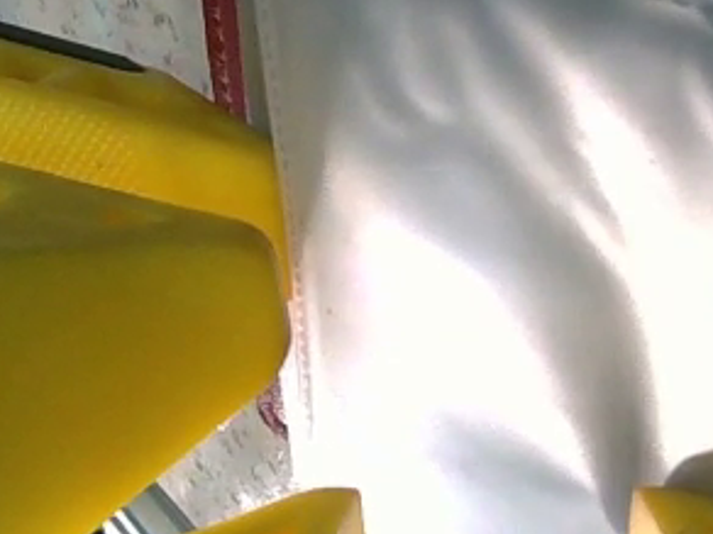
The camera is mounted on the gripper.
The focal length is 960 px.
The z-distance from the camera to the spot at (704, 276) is 7.6 cm.
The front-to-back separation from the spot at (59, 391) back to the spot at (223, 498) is 15.4 cm.
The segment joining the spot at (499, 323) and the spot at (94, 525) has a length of 4.1 cm.
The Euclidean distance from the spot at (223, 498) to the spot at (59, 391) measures 16.0 cm.
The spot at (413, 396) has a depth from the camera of 11.2 cm.
